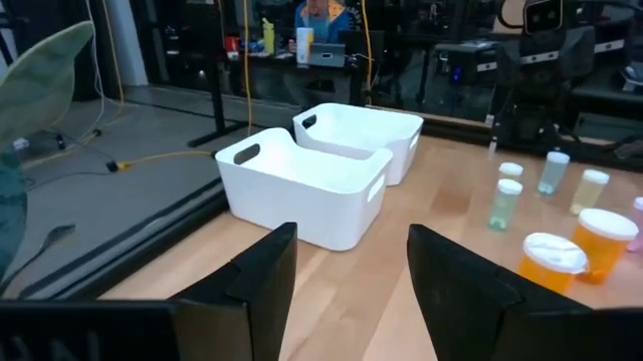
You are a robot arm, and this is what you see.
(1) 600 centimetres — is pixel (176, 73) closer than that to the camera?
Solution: yes
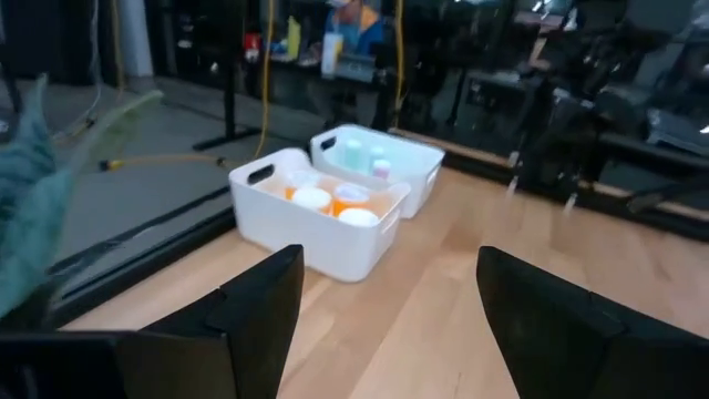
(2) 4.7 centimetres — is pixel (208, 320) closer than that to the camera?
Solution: no
